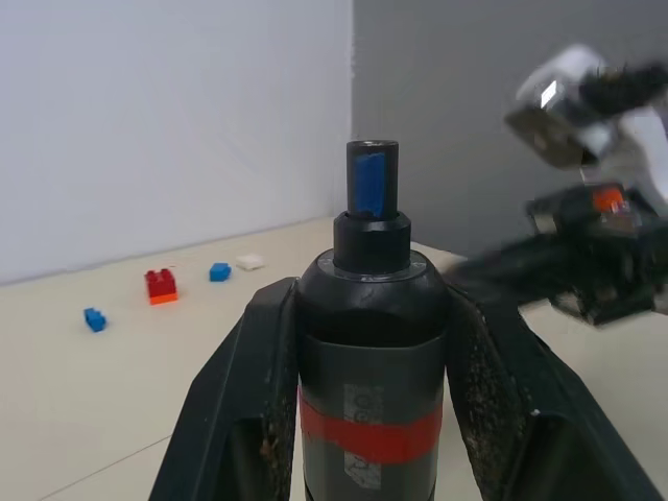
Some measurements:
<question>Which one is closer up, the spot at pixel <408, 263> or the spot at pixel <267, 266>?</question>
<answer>The spot at pixel <408, 263></answer>
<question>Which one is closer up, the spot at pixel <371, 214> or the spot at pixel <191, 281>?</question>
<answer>The spot at pixel <371, 214></answer>
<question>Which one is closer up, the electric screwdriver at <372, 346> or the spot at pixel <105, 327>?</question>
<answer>The electric screwdriver at <372, 346></answer>
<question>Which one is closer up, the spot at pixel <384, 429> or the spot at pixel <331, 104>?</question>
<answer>The spot at pixel <384, 429></answer>
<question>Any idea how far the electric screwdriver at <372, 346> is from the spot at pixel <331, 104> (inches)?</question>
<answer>32.0 inches</answer>
